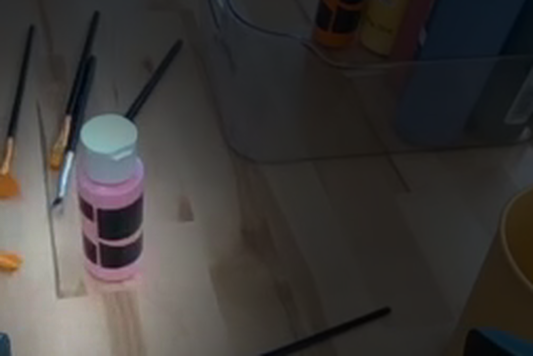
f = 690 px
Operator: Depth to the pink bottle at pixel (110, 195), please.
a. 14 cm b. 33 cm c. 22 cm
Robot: b
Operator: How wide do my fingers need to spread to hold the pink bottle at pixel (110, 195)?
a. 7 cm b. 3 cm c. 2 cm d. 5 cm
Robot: b
